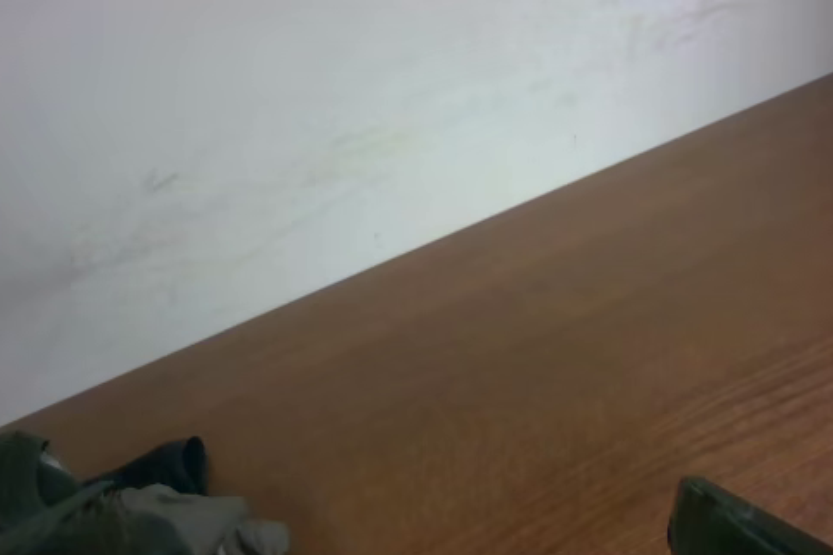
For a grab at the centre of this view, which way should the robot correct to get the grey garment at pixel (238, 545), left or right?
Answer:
Left.
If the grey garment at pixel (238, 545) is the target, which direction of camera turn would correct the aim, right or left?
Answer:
Left.
